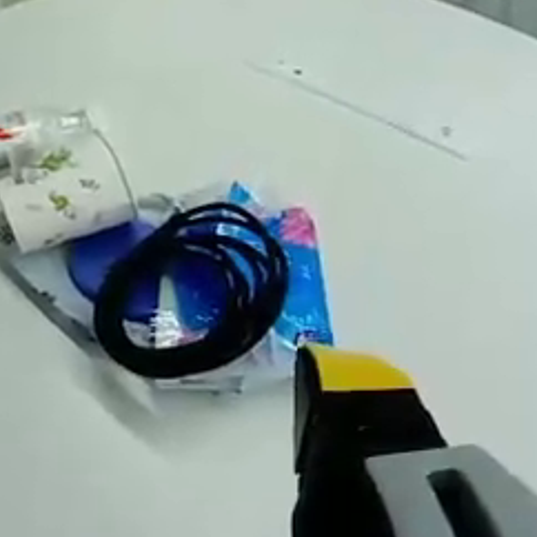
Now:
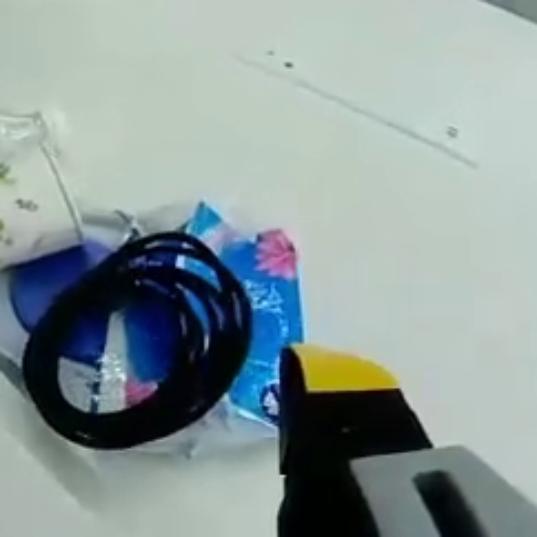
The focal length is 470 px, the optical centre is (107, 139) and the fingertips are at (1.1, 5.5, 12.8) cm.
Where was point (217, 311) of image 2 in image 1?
[260, 265]
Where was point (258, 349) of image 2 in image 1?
[292, 301]
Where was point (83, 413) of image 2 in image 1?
[143, 349]
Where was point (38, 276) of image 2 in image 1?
[92, 249]
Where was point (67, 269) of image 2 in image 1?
[117, 243]
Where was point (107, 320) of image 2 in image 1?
[158, 281]
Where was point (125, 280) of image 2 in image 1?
[172, 248]
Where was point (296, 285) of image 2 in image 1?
[316, 254]
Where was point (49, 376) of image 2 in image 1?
[115, 321]
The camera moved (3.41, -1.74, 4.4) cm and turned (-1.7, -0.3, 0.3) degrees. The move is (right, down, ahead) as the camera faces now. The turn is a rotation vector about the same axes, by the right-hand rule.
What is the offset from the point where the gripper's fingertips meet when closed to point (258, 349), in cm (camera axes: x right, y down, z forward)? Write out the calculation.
Match in image 1: (292, 301)
Lens distortion: too large to triangulate
Estimated depth ≈ 20.5 cm
Right of the camera ≈ 7.4 cm
Down from the camera ≈ 10.3 cm
Offset = (right, down, depth) - fingertips = (7.4, 10.3, 20.5) - (1.1, 5.5, 12.8) = (6.3, 4.8, 7.7) cm
Is that point where the fingertips would close? no
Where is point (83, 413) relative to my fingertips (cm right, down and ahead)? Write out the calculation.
Match in image 1: (143, 349)
Lens distortion: too large to triangulate
Estimated depth ≈ 17.0 cm
Right of the camera ≈ -1.0 cm
Down from the camera ≈ 11.3 cm
Offset = (right, down, depth) - fingertips = (-1.0, 11.3, 17.0) - (1.1, 5.5, 12.8) = (-2.1, 5.8, 4.2) cm
Is that point where the fingertips would close? no
